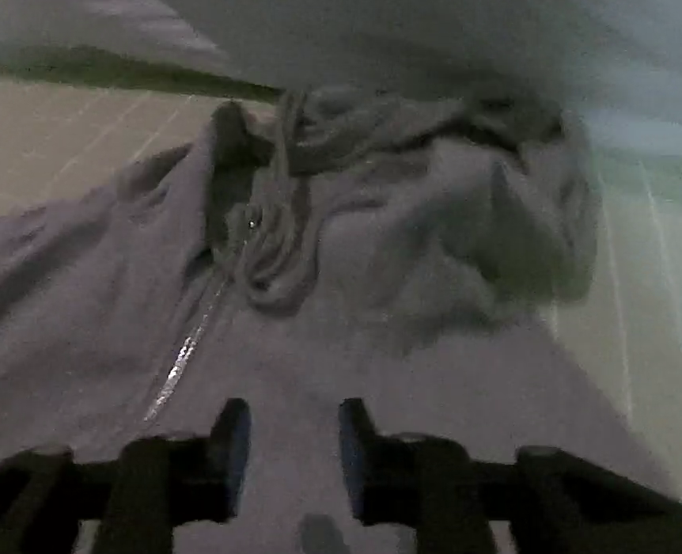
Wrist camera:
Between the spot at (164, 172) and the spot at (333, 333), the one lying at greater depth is the spot at (164, 172).
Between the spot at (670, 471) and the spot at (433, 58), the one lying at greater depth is the spot at (433, 58).
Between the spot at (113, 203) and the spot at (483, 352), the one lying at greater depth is the spot at (113, 203).
